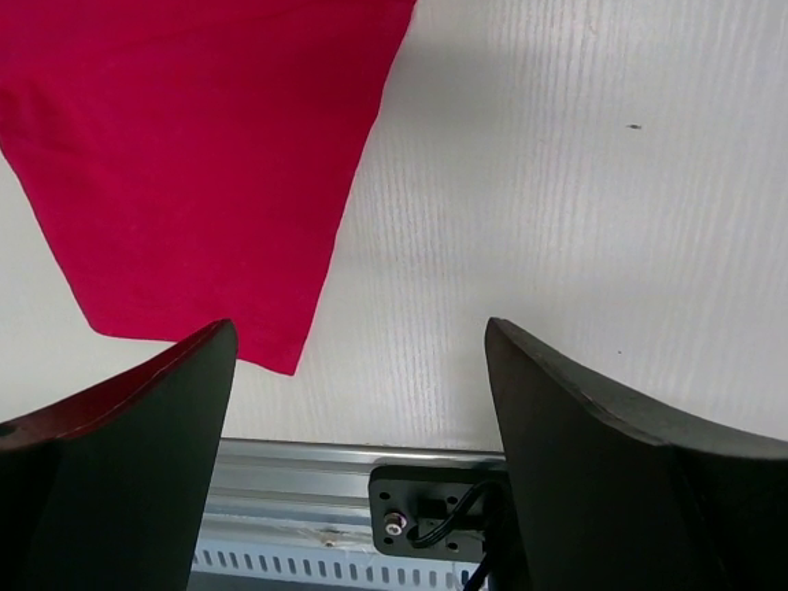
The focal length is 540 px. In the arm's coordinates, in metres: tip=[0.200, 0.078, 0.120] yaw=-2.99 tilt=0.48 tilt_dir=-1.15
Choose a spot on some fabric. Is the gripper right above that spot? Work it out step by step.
Fabric: at (177, 89)
Where the gripper would land: (395, 209)
Error right in the picture ≈ -0.097 m
Error up in the picture ≈ 0.054 m
Picture right, in the arm's axes = (cos(yaw), sin(yaw)) = (cos(-2.99), sin(-2.99)) = (-0.989, -0.151)
Picture up, in the arm's axes = (-sin(yaw), cos(yaw)) = (0.151, -0.989)
Move = error right · picture right + error up · picture up = -0.097 · (-0.989, -0.151) + 0.054 · (0.151, -0.989) = (0.104, -0.039) m
New position = tip + move = (0.200, 0.078) + (0.104, -0.039) = (0.304, 0.039) m
Distance to move = √(0.104² + (-0.039)²) = 0.111 m
Lined up (within 0.02 m)? 0.111 ≥ 0.02, so no
